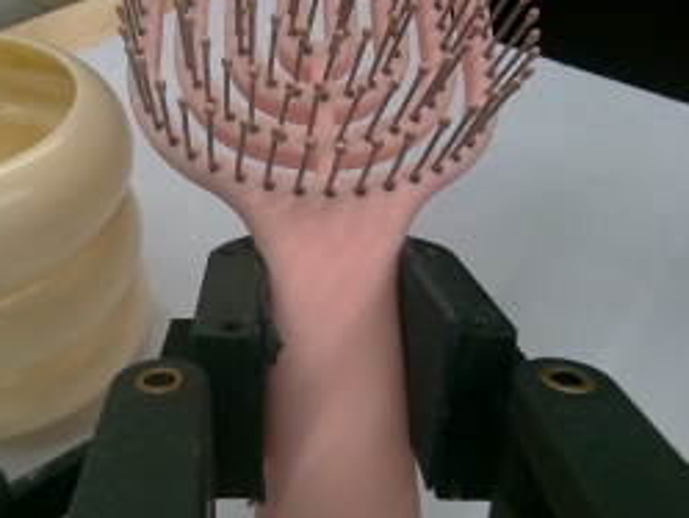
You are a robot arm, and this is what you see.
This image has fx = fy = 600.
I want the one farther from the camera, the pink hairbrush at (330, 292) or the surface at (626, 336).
The surface at (626, 336)

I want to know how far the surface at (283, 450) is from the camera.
About 89 millimeters

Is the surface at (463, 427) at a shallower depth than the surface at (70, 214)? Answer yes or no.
Yes

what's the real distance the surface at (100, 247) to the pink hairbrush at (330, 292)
About 106 millimeters

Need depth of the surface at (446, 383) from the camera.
About 80 millimeters

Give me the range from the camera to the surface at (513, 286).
About 276 millimeters

